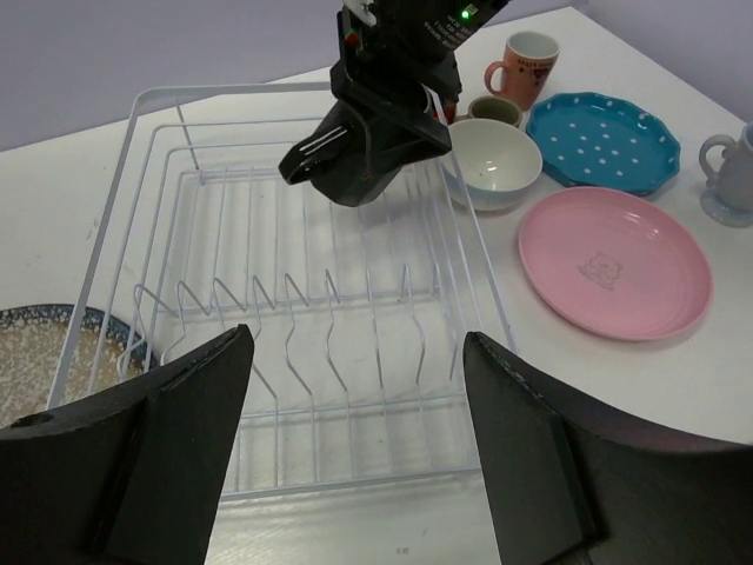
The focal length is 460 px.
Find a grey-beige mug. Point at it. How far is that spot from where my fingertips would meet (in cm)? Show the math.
Where the fingertips would meet: pixel (356, 340), depth ~ 14.9 cm
Grey-beige mug: pixel (732, 179), depth ~ 51.3 cm
Forward = object depth - fingertip depth = 51.3 - 14.9 = 36.4 cm
Right of the fingertips ~ 40.9 cm
Down from the fingertips ~ -13.7 cm
Straight-line distance = sqrt(forward**2 + right**2 + down**2) = sqrt(36.4**2 + 40.9**2 + (-13.7)**2) = 56.4 cm
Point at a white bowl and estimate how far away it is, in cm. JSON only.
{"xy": [494, 164], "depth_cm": 55.4}
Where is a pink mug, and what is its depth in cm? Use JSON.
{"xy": [525, 70], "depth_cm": 58.6}
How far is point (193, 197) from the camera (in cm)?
54.0
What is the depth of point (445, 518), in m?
0.360
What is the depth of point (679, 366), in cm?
43.8
